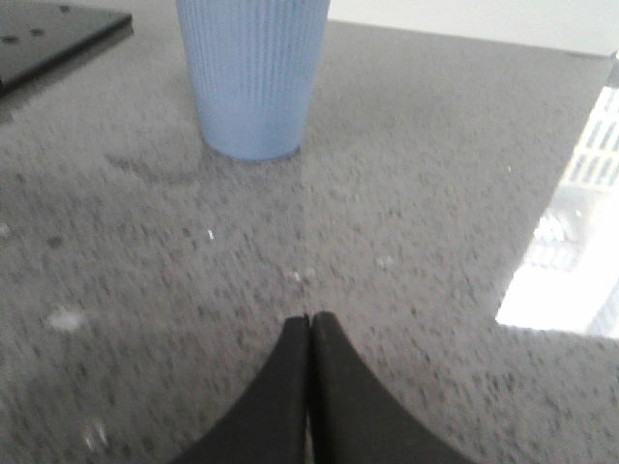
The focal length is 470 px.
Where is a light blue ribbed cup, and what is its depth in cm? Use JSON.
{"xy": [252, 50], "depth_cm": 21.0}
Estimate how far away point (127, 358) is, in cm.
15.2
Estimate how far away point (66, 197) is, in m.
0.217
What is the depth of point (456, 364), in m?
0.164
